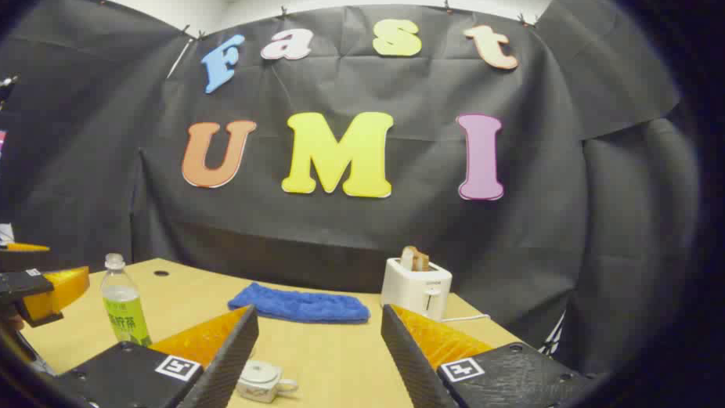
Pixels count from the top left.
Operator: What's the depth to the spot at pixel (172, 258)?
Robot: 0.912 m
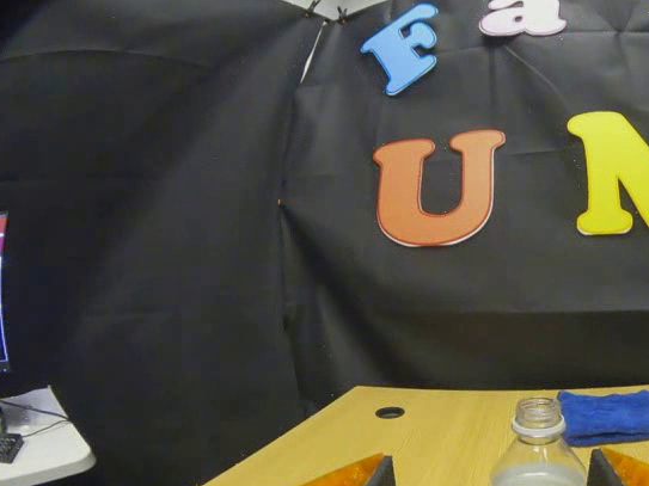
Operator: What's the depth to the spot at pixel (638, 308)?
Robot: 0.479 m
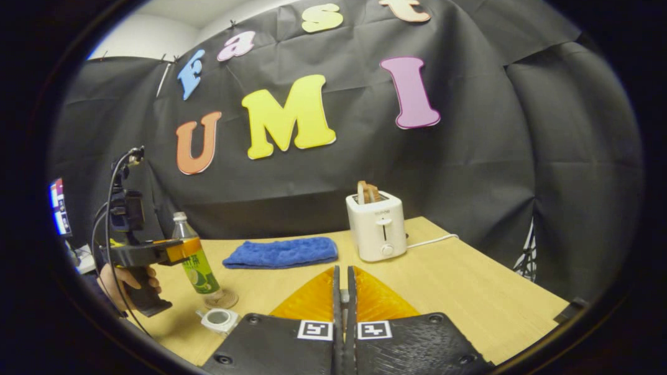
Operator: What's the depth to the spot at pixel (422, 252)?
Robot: 0.495 m
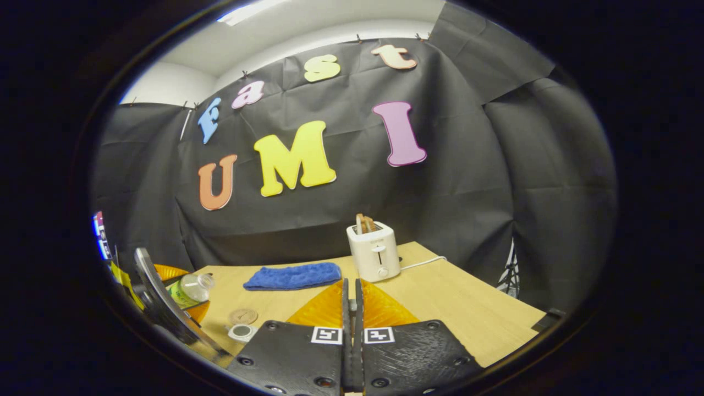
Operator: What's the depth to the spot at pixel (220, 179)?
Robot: 0.829 m
